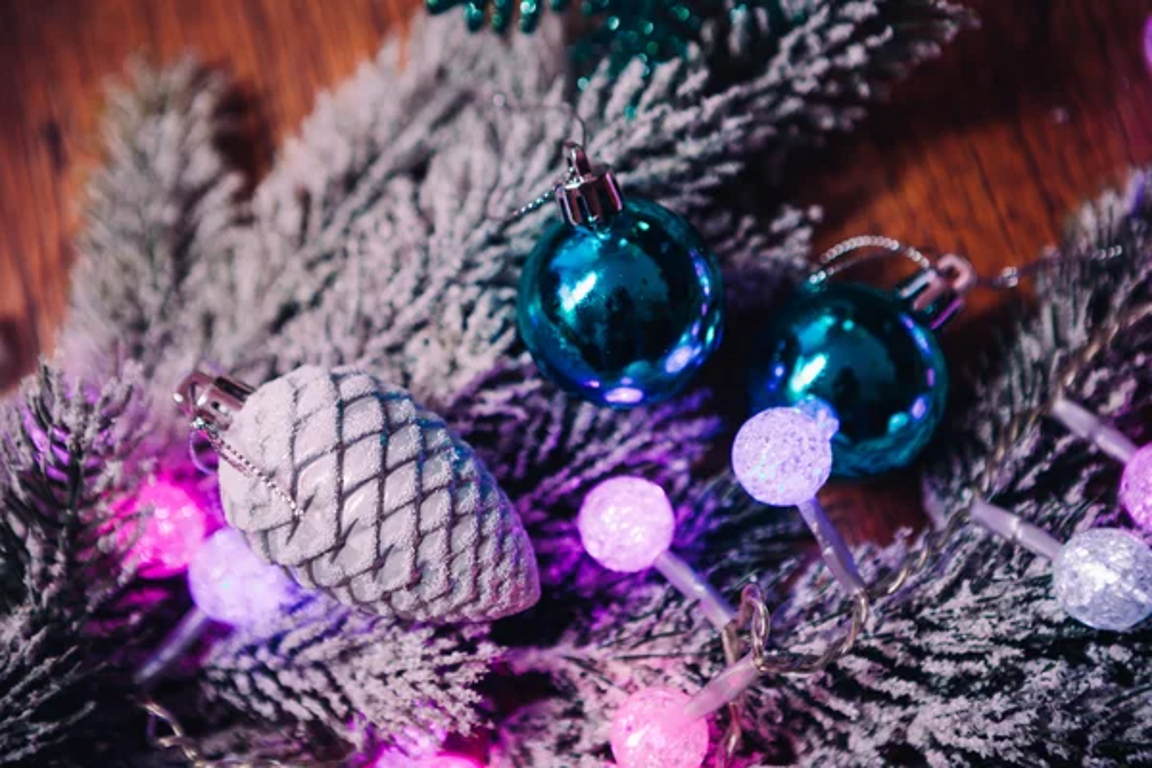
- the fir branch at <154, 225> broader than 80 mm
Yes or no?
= no
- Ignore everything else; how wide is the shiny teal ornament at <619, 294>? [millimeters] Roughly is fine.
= 42
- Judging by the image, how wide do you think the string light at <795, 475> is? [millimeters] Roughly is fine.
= 17
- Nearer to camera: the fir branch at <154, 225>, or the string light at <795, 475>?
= string light
